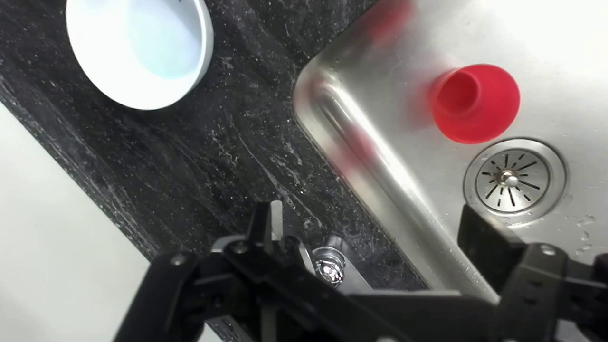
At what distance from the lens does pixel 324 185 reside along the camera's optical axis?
0.328 metres

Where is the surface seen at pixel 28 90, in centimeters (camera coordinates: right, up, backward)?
(-20.4, 6.1, -25.9)

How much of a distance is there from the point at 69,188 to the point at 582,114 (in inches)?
20.32

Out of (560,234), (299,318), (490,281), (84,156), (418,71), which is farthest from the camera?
(560,234)

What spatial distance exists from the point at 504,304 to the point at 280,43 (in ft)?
0.858

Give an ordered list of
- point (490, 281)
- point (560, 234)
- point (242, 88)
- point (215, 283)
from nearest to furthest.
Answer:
point (215, 283)
point (490, 281)
point (242, 88)
point (560, 234)

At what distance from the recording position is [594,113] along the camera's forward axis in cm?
39.5

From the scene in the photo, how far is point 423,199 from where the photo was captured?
0.451 m

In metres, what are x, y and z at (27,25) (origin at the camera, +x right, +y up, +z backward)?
(-0.233, 0.124, -0.294)

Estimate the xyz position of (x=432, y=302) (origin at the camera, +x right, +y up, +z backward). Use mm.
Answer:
(34, -35, -93)

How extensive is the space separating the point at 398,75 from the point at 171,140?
0.872 feet

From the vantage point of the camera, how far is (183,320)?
8.9cm

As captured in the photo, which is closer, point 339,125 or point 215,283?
point 215,283

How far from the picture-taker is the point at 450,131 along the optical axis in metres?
0.364

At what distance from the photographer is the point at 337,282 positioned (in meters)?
0.315

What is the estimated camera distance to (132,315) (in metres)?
0.085

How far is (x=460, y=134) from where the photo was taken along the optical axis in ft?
1.205

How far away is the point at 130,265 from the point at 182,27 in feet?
0.660

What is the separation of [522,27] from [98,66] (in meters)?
0.424

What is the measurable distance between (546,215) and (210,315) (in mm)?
479

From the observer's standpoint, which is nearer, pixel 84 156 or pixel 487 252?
pixel 487 252

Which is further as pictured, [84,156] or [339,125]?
[339,125]

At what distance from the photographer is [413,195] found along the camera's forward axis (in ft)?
1.460
